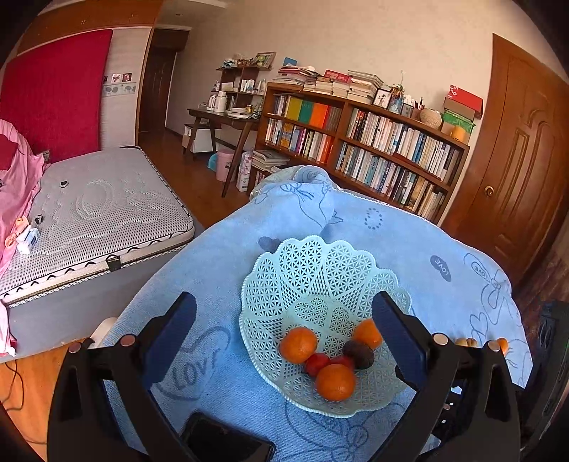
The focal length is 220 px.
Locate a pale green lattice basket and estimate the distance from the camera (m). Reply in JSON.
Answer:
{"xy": [312, 284], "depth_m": 0.282}

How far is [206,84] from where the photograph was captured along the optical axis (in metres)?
2.76

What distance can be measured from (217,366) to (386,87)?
1547 mm

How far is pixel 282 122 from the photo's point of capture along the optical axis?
5.626 feet

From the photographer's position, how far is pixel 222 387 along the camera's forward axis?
154mm

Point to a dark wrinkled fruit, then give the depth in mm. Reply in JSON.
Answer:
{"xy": [359, 354], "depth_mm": 194}

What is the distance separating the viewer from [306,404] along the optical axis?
0.429 ft

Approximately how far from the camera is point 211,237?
26.4cm

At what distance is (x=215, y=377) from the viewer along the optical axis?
157mm

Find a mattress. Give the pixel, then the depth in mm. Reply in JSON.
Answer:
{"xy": [99, 205], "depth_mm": 845}

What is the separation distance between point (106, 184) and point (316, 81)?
159.9 cm

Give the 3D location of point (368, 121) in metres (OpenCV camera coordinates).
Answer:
(0.559, -0.727, 1.211)

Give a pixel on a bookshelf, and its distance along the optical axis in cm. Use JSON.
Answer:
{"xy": [363, 143], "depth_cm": 128.4}

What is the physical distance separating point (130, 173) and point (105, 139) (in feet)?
6.57

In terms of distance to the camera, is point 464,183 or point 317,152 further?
point 317,152

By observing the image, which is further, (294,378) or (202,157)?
(202,157)

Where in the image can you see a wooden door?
(515, 171)

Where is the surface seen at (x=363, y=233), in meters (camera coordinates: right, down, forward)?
(0.173, 0.001, 0.444)

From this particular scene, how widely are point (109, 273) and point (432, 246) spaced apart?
110.2cm

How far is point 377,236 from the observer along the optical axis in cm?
44.7

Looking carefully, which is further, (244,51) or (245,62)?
(244,51)

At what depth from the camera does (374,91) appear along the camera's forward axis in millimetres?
1085
